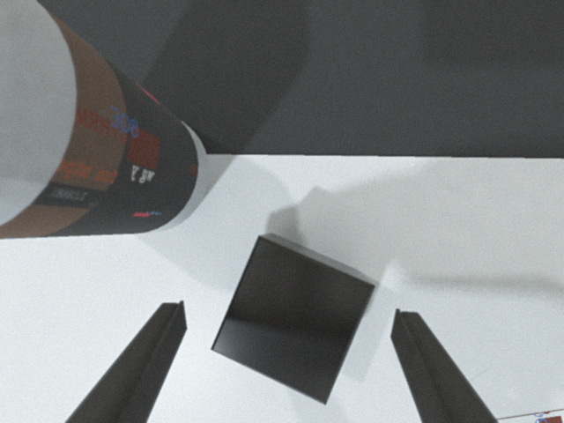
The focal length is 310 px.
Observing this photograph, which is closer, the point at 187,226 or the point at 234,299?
the point at 234,299

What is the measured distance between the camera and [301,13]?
0.526 ft

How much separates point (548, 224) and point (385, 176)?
3.01 inches

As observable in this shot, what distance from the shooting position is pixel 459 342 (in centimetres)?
14.3

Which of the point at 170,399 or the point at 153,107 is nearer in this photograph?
the point at 153,107

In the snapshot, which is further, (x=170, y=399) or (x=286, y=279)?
(x=170, y=399)

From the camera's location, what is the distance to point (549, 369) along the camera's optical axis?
139mm

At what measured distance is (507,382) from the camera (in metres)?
0.141

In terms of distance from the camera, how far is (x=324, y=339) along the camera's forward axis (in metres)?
0.105

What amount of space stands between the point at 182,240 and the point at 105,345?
0.067m

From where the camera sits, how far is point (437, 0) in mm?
155

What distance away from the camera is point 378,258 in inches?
5.84

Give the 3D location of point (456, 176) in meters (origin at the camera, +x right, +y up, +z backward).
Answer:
(0.083, 0.017, -0.147)

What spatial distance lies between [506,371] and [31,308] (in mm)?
236

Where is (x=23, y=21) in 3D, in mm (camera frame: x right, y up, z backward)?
(-48, 35, -57)

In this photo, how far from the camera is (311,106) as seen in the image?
15.8 centimetres

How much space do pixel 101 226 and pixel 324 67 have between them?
0.415 feet
